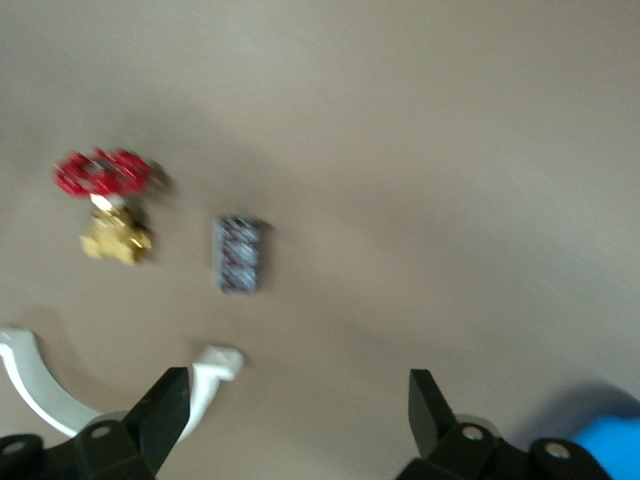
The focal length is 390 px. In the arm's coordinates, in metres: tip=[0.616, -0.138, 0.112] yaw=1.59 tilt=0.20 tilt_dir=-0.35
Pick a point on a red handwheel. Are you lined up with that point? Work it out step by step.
Red handwheel: at (118, 172)
Where the gripper would land: (320, 286)
Gap right in the image ≈ -0.118 m
Gap up in the image ≈ 0.085 m
Image right, in the arm's axes = (cos(yaw), sin(yaw)) = (cos(1.59), sin(1.59)) = (-0.019, 1.000)
Image up, in the arm's axes = (-sin(yaw), cos(yaw)) = (-1.000, -0.019)
Move = gap right · image right + gap up · image up = -0.118 · (-0.019, 1.000) + 0.085 · (-1.000, -0.019) = (-0.083, -0.120) m
Goal = tip + move = (0.616, -0.138) + (-0.083, -0.120) = (0.533, -0.258) m
Distance to move = √((-0.083)² + (-0.120)²) = 0.146 m
Lined up (within 0.02 m)? 0.146 ≥ 0.02, so no
